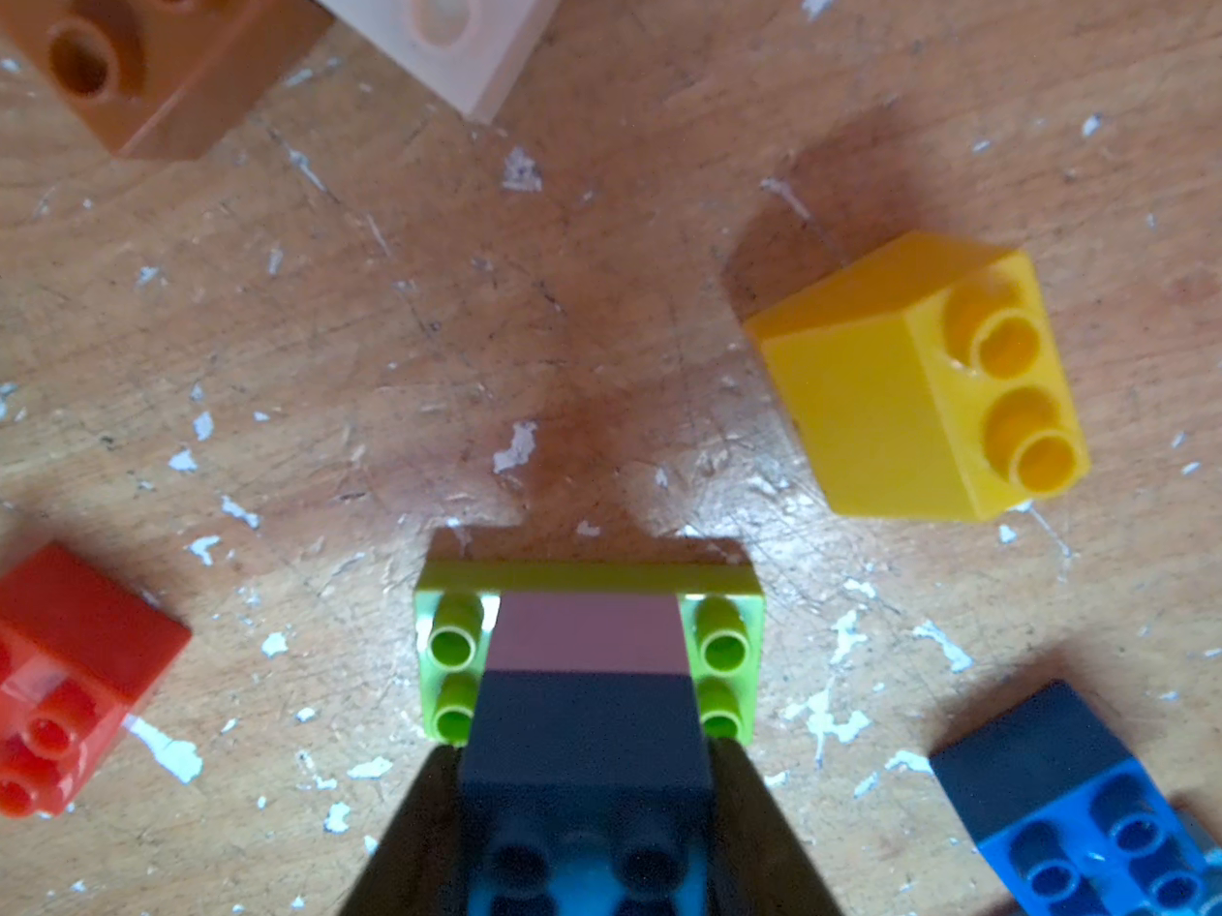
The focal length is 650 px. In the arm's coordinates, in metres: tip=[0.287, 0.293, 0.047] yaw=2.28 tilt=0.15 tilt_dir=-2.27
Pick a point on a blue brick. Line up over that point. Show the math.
Blue brick: at (583, 780)
Going straight down, the gripper lands at: (590, 776)
Offset right in the image ≈ -0.001 m
Offset up in the image ≈ 0.013 m
Image right, in the arm's axes = (cos(yaw), sin(yaw)) = (cos(2.28), sin(2.28)) = (-0.651, 0.759)
Image up, in the arm's axes = (-sin(yaw), cos(yaw)) = (-0.759, -0.651)
Move = offset right · image right + offset up · image up = -0.001 · (-0.651, 0.759) + 0.013 · (-0.759, -0.651) = (-0.009, -0.009) m
Target = tip + move = (0.287, 0.293) + (-0.009, -0.009) = (0.278, 0.284) m
Distance to move = √((-0.009)² + (-0.009)²) = 0.013 m
Lined up before moving (within 0.02 m)? 0.013 < 0.02, so yes
